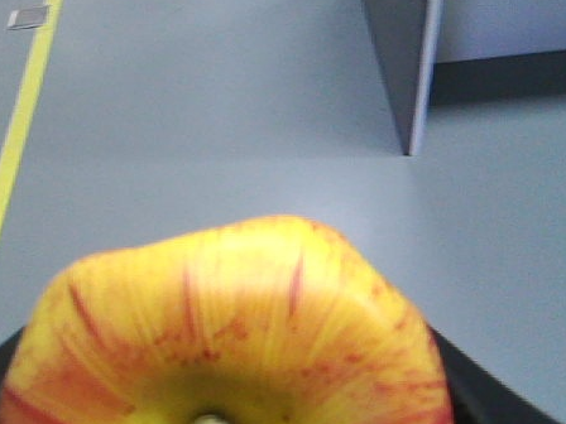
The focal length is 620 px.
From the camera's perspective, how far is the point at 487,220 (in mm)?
1360

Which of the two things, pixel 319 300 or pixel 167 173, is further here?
pixel 167 173

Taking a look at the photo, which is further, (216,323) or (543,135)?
(543,135)

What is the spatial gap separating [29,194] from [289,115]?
0.683 metres

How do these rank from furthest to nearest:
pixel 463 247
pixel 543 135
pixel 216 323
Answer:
1. pixel 543 135
2. pixel 463 247
3. pixel 216 323

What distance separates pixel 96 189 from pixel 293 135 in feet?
1.653

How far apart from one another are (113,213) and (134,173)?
13.0 cm

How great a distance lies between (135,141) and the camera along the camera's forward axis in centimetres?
158.8

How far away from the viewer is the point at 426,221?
1367mm

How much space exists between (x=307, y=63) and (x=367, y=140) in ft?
1.105

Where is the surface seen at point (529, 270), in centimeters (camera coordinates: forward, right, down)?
(127.8, 48.3, 11.5)

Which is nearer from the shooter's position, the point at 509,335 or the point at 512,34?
the point at 509,335

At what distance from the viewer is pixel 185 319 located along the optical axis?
0.281 ft

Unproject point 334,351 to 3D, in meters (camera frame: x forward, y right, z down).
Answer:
(0.087, 0.007, 0.019)

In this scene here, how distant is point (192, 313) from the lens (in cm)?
8.6

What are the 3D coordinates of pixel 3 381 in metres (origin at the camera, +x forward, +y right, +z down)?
(0.091, -0.042, 0.025)

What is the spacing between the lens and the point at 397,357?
0.296 feet

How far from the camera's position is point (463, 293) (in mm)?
1255

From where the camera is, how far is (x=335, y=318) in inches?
3.45

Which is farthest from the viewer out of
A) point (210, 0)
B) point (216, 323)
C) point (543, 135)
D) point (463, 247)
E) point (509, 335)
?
point (210, 0)

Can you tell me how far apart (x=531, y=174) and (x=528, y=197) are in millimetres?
68

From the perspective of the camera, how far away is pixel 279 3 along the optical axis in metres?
1.914

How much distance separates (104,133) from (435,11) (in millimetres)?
877
